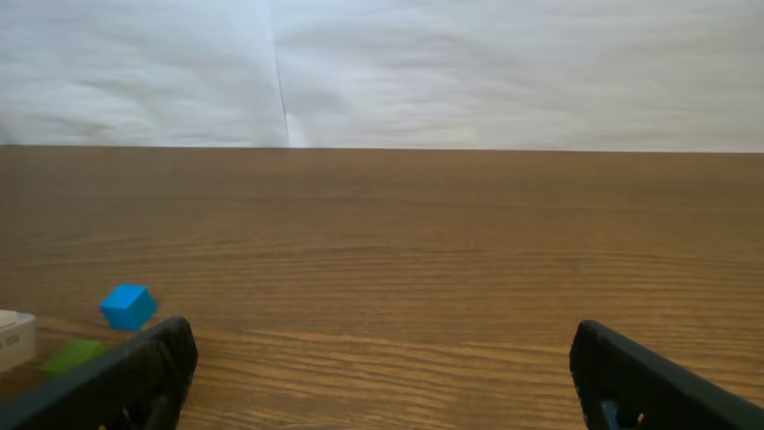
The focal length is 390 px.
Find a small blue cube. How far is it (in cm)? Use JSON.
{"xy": [127, 306], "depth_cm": 32.0}
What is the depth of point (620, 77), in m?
0.533
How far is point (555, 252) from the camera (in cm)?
39.6
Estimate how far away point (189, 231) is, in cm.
45.3
